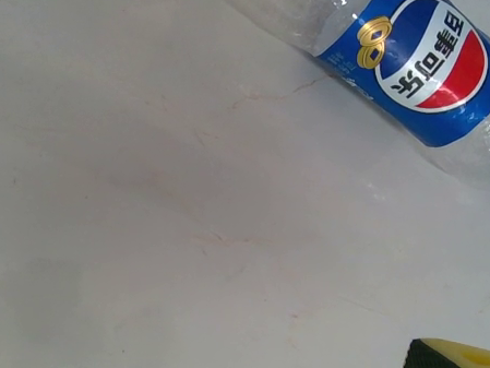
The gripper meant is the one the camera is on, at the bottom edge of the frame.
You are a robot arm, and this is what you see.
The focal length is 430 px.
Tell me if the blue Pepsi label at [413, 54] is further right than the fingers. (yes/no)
yes
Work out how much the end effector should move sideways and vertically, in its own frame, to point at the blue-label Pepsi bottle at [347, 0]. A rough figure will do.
In the gripper's own frame, pointing the fingers straight at the blue-label Pepsi bottle at [347, 0] calls for a shift of 68 millimetres right and 70 millimetres up.
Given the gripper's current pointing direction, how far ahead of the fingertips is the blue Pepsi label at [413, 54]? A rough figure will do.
The blue Pepsi label at [413, 54] is 126 millimetres ahead.
